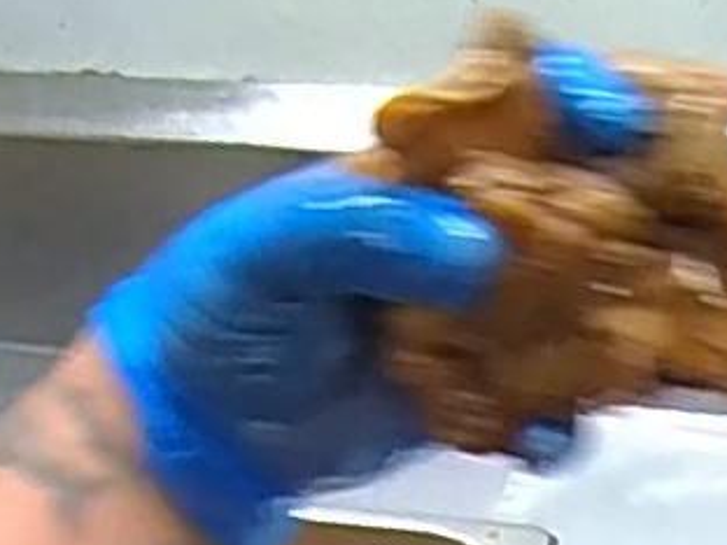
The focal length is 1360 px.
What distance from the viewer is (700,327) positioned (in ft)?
1.05

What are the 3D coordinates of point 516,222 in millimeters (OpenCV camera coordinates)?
(32, -11, 286)

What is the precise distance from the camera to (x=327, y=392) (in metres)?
0.33

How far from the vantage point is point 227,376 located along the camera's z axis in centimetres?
32.4

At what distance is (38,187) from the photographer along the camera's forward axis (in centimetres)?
95.9

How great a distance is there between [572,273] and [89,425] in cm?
12.0

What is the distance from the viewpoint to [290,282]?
30.3 cm

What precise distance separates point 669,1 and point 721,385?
0.49m

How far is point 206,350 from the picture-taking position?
0.32 metres

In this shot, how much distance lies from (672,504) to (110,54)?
0.45m

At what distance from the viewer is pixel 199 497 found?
1.080ft

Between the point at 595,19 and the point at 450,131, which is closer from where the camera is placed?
the point at 450,131

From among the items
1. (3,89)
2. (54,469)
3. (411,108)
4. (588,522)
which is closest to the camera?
(411,108)

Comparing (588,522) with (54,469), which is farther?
(588,522)

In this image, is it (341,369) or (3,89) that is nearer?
(341,369)

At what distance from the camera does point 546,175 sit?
0.29 metres

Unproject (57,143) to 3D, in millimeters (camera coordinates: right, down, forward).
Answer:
(-210, -89, 940)

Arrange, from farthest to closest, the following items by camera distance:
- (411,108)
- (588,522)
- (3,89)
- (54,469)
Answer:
(3,89), (588,522), (54,469), (411,108)

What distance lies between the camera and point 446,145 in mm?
289

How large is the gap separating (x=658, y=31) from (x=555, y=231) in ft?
1.71

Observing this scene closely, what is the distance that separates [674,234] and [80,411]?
147 millimetres

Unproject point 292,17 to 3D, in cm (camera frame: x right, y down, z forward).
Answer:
(-4.4, -15.7, 83.7)

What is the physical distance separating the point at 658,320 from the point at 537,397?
0.04 meters
